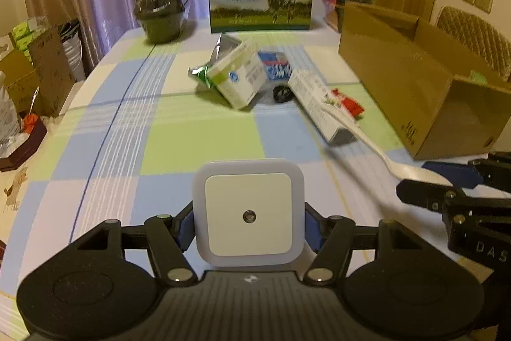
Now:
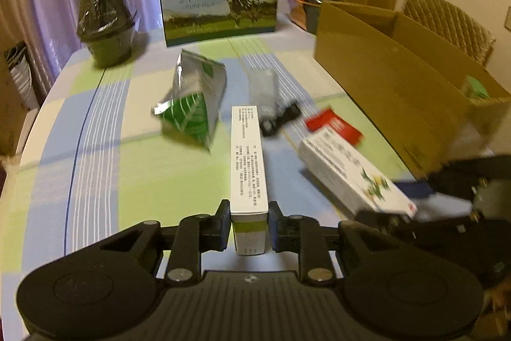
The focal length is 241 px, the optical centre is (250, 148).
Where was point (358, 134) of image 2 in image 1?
[361, 110]
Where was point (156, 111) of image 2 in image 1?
[192, 72]
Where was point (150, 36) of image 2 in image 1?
[198, 23]
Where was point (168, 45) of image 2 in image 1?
[213, 31]
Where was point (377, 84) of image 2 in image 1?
[382, 71]
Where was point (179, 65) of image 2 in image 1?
[218, 45]
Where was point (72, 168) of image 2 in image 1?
[116, 110]
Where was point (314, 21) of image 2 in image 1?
[341, 21]
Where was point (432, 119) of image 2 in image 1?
[423, 96]
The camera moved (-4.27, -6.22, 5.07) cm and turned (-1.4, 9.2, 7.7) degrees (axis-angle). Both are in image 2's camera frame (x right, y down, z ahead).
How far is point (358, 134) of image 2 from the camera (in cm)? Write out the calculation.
In image 1: (361, 110)
Lens distortion: too large to triangulate
Depth ≈ 28.5 cm
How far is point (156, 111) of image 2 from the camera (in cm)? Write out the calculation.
In image 1: (192, 72)
Lens distortion: too large to triangulate
Depth ≈ 26.8 cm
